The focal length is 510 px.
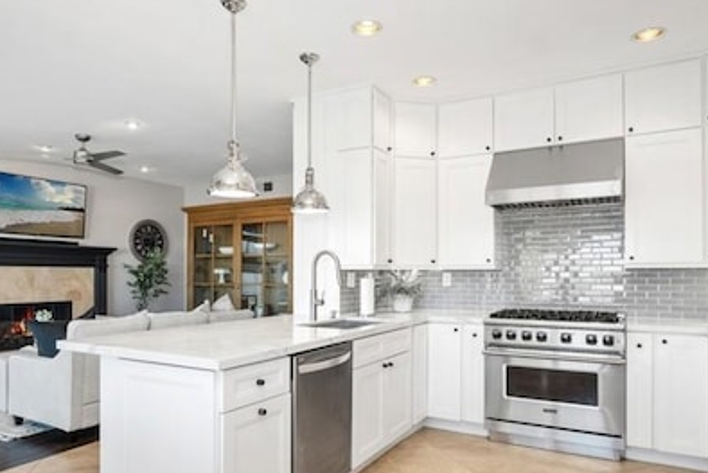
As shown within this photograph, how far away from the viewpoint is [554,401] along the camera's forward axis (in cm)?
365

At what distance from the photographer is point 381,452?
3.41 m

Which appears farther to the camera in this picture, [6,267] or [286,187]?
[286,187]

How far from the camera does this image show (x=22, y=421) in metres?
4.14

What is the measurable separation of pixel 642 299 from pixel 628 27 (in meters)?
1.96

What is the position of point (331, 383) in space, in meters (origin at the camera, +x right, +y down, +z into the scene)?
(-0.12, 0.81, 2.73)

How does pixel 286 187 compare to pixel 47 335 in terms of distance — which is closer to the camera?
pixel 47 335

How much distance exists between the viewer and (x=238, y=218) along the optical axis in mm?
7750

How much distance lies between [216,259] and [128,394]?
5915 mm

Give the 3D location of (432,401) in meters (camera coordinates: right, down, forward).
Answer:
(0.63, 1.35, 4.06)

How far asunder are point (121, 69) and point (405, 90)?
2.12 metres

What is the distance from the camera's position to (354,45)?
10.9 feet

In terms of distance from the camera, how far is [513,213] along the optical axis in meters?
4.37

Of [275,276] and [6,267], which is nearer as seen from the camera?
[6,267]

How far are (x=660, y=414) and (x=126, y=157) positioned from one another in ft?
20.1

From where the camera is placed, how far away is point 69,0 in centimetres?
277

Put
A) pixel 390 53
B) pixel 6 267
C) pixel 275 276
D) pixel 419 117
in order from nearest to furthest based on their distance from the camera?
1. pixel 390 53
2. pixel 419 117
3. pixel 6 267
4. pixel 275 276

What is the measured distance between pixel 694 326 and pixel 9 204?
7011 mm

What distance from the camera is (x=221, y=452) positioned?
1.97m

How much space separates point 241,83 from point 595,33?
242 cm

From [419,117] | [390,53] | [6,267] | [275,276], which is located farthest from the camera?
[275,276]

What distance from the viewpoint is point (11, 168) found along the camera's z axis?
6.20 m

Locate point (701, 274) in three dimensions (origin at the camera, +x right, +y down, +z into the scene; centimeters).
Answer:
(248, 28, 371)
